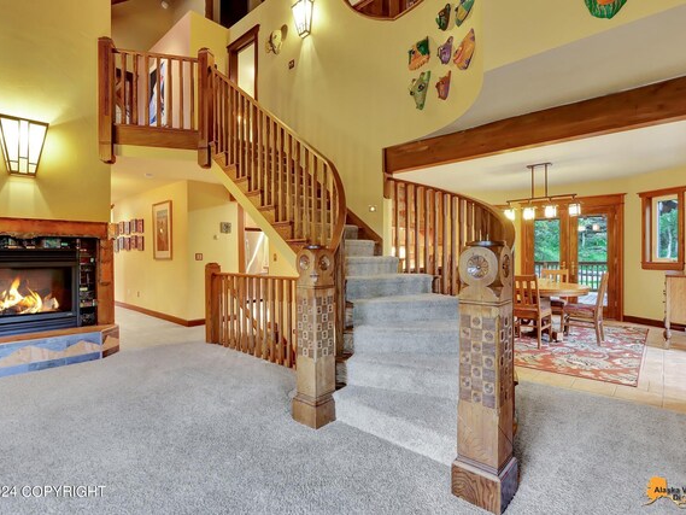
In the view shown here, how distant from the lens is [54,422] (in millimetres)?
2531

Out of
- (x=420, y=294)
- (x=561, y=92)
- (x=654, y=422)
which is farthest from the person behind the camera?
(x=420, y=294)

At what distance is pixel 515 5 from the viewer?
2.54 m

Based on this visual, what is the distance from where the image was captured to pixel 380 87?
436 cm

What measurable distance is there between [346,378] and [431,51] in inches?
130

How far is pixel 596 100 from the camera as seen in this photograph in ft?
9.87

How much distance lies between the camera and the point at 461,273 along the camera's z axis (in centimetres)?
173

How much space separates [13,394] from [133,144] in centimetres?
279

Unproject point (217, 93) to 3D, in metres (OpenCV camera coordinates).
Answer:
(-1.51, -1.99, 4.57)

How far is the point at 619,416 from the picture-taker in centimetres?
250

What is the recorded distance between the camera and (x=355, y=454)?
2.07 m

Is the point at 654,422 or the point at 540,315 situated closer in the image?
the point at 654,422

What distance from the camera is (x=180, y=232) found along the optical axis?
20.4 feet

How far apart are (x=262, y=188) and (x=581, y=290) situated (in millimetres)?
4191

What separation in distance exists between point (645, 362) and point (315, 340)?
153 inches

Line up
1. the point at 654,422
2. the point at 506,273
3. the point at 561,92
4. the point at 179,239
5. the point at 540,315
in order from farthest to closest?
the point at 179,239 > the point at 540,315 > the point at 561,92 > the point at 654,422 > the point at 506,273

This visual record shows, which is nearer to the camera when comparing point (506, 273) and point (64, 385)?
point (506, 273)

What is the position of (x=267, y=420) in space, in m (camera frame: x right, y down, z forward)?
(-0.51, 1.09, 2.51)

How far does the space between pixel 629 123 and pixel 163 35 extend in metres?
7.99

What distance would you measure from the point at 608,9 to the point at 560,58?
0.37m

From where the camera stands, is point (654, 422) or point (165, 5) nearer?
point (654, 422)

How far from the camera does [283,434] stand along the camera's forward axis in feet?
7.56

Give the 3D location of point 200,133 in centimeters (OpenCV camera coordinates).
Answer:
(-175, -153, 466)
